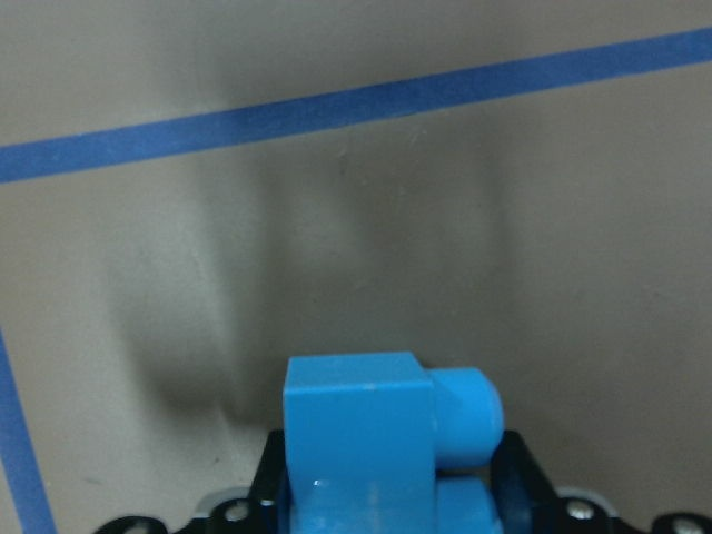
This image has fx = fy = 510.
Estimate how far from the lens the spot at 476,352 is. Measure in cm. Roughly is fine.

17 centimetres

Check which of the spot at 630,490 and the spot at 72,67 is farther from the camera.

The spot at 630,490

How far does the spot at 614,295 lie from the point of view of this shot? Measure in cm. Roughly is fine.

17 centimetres

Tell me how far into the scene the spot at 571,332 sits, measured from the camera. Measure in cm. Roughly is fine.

17 centimetres

